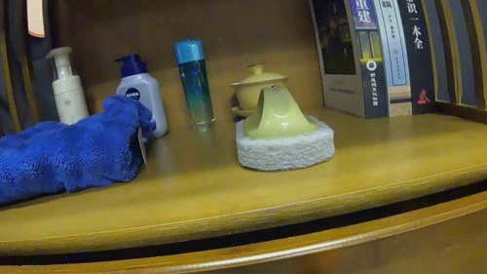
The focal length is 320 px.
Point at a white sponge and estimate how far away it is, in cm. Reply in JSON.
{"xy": [292, 152], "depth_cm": 22.4}
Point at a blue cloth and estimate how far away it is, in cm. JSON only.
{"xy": [62, 157], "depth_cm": 22.3}
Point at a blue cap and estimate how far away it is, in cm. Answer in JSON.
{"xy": [188, 50], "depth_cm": 38.9}
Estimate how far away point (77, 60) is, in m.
0.445
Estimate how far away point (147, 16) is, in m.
0.432
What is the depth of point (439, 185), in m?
0.171
